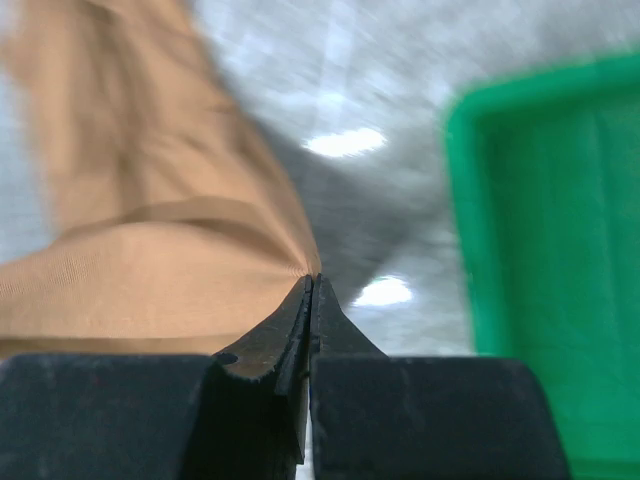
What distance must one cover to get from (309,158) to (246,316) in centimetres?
11.5

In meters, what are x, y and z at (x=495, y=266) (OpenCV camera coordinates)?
(0.101, 0.017, 0.236)

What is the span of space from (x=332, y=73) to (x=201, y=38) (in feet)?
0.350

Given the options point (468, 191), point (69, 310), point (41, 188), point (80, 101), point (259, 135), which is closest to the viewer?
point (468, 191)

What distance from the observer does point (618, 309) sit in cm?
22.2

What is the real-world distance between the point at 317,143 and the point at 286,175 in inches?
1.25

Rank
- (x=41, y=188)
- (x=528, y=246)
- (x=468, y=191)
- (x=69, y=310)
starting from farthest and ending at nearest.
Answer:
(x=41, y=188), (x=69, y=310), (x=528, y=246), (x=468, y=191)

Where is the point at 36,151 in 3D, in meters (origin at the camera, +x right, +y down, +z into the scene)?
(-0.271, -0.081, 0.362)

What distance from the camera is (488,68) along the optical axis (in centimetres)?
22.6

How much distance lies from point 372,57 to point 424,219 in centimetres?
10.8

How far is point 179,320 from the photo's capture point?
10.24 inches

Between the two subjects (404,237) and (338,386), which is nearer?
(338,386)

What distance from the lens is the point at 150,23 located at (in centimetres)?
28.9

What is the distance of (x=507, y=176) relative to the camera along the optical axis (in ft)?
0.755

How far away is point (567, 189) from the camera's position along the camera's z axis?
0.724 feet

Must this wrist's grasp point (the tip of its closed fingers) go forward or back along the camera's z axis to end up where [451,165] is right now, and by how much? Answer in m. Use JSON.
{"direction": "forward", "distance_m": 0.036}

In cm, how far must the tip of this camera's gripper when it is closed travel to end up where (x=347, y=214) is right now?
12.8

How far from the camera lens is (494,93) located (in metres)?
0.175

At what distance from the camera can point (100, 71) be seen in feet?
1.032

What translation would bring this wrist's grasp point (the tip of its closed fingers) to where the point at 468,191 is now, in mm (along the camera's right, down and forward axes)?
(71, -40, 35)

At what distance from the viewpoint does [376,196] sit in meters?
0.261

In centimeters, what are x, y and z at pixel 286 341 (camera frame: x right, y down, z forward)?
(-0.9, 2.3, 8.6)

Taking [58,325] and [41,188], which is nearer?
[58,325]

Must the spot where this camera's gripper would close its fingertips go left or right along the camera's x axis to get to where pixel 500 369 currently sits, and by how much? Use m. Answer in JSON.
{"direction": "right", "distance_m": 0.020}

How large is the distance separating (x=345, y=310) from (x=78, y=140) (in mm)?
268

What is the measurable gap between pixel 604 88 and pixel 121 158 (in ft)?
1.073

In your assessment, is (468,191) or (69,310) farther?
(69,310)
